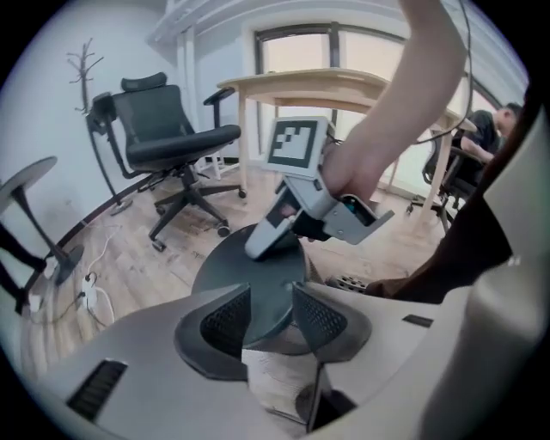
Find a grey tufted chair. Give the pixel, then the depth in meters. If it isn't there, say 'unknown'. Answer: unknown
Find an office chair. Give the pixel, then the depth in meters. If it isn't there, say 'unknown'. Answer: (168,130), 0.58 meters
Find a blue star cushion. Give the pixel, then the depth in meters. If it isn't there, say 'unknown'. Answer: unknown
